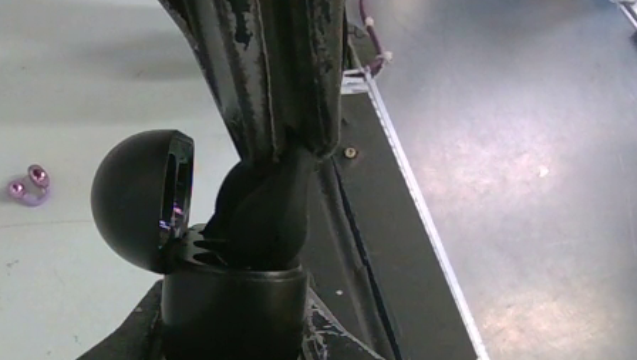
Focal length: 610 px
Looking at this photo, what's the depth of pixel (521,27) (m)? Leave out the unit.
0.71
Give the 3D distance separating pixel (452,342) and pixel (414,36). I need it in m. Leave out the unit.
0.33
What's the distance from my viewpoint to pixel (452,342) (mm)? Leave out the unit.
440
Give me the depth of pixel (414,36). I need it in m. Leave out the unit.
0.65
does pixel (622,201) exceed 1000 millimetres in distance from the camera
No
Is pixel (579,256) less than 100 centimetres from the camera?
Yes
